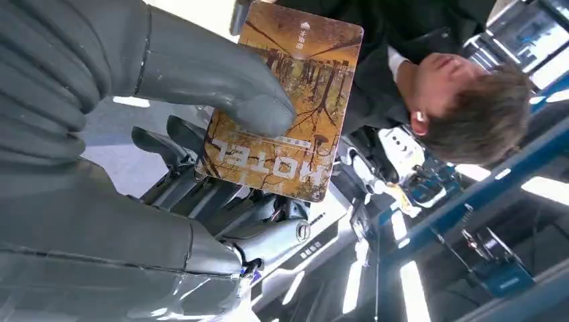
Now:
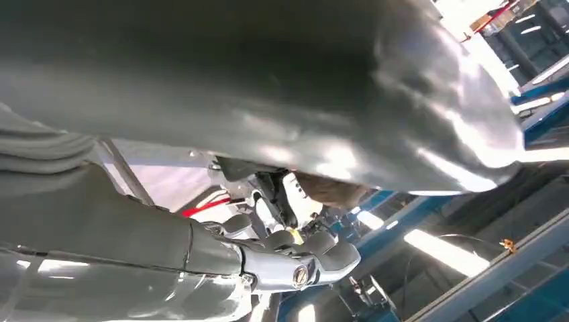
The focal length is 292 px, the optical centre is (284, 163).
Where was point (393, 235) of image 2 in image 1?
[506, 184]
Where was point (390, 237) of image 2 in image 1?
[503, 187]
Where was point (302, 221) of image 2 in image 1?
[403, 174]
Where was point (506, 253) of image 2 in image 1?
out of view
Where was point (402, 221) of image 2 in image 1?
[517, 169]
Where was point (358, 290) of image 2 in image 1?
[474, 244]
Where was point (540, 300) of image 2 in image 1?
out of view
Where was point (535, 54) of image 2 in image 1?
out of view
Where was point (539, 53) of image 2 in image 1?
out of view
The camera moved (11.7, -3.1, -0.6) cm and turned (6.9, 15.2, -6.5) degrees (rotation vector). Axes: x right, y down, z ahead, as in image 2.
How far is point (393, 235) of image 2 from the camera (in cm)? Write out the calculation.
Match in image 1: (506, 184)
Lens distortion: small
Corrected for the turn = (506, 184) rotated by (-6.9, -15.2, 6.5) degrees = (400, 232)
Shift in x = 400 - 393 = 7 px, too small to triangulate
Depth by eye ≈ 408.8 cm
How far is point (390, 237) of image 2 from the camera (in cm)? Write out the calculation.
Match in image 1: (503, 187)
Lens distortion: small
Corrected for the turn = (503, 187) rotated by (-6.9, -15.2, 6.5) degrees = (398, 235)
Shift in x = 398 - 390 = 8 px, too small to triangulate
Depth by eye ≈ 408.4 cm
